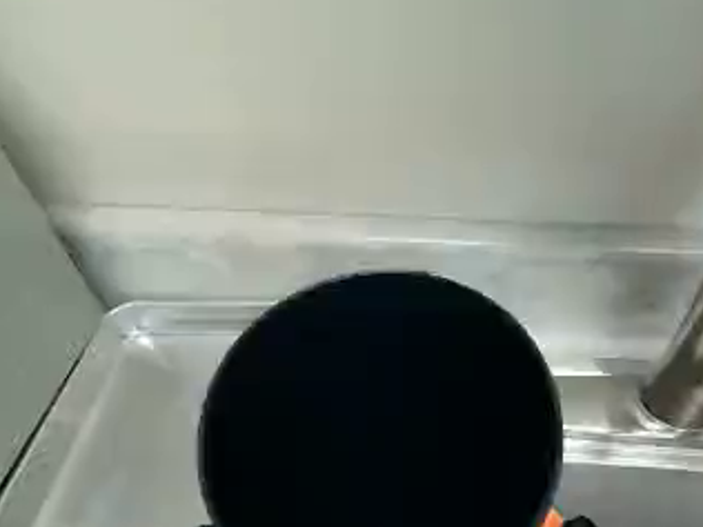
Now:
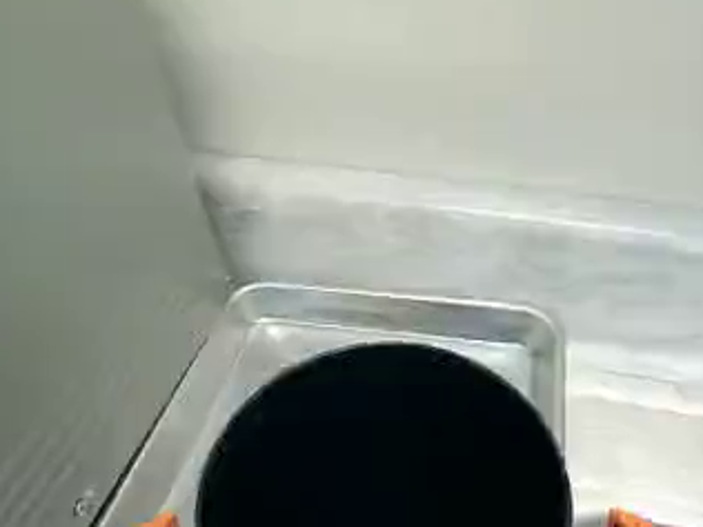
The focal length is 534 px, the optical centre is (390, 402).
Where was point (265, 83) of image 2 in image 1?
[105, 150]
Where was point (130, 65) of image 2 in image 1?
out of view
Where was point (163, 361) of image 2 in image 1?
[44, 370]
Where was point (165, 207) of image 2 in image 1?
[30, 254]
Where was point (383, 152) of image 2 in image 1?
[206, 194]
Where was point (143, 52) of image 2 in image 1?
out of view
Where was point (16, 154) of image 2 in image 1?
out of view
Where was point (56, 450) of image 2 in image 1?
out of view
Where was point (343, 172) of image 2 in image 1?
[179, 211]
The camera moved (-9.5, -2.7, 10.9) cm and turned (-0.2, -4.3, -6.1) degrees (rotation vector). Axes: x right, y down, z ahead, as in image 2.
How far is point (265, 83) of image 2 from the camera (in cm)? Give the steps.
Same point in image 1: (105, 150)
Lens distortion: small
Without the rotation = (105, 150) rotated by (0.2, 4.3, 6.1) degrees = (181, 131)
Parallax in x = 181 - 265 = -84 px
Pixels from centre = 181 - 390 = -209 px
Depth = (focal length × move right - pixels from centre × move ahead) / parallax = (534 × (-9.5) - (-209) × 10.9) / (-84) = (-5073 - (-2278.1)) / (-84) = -2794.9 / (-84) = 33.3 cm
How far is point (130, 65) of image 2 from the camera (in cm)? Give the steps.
Same point in image 1: out of view, so can't triangulate
Depth ≈ 24.5 cm
